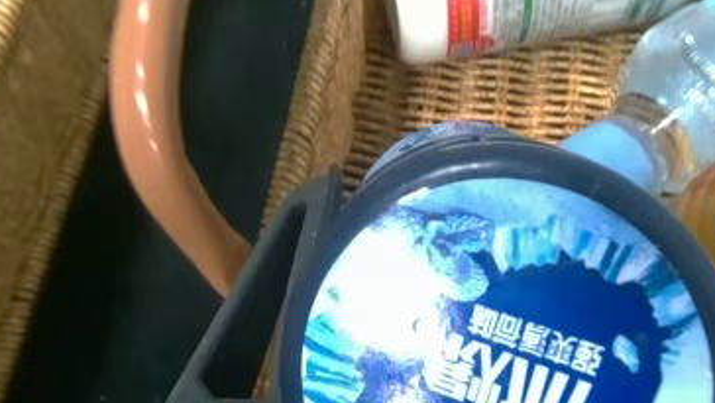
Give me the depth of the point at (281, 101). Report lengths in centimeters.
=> Roughly 26.7 cm.
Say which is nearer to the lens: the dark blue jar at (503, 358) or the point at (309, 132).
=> The nearer one is the dark blue jar at (503, 358).
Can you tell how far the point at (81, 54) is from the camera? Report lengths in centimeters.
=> I'd say 24.3 cm.
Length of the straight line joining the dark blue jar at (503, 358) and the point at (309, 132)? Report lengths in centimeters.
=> Around 12.2 cm, point to point.
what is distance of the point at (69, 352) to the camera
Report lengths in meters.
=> Close to 0.235 m.
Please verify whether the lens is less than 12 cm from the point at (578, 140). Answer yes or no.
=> No
